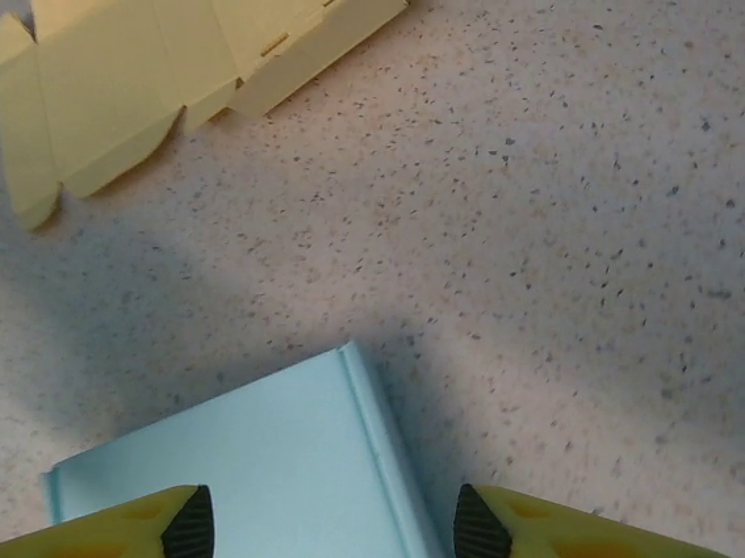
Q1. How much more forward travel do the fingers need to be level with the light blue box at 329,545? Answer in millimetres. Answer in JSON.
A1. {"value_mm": 59}

